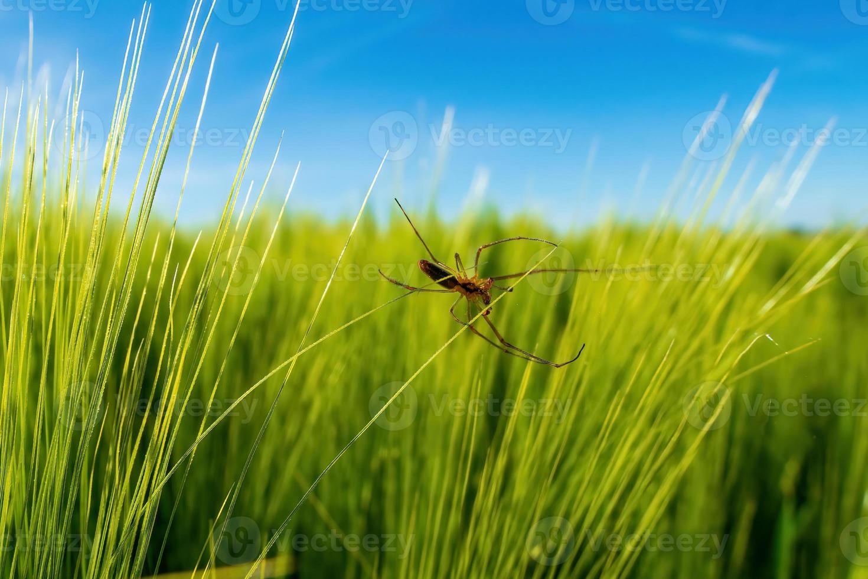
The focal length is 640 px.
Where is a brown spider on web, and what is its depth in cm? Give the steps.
Position in the image: (478, 290)
Edge pixels: (395, 201), (581, 353)
Apparent span = sqrt((581 - 395)^2 + (353 - 201)^2) = 240 px
Physical span: about 3.2 cm
Distance from the camera = focal length * physical span / apparent span = 640 * 3.2 / 240 = 8.5 cm
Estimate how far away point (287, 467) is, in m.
0.12
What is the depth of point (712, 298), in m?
0.09
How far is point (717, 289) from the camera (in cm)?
8.9
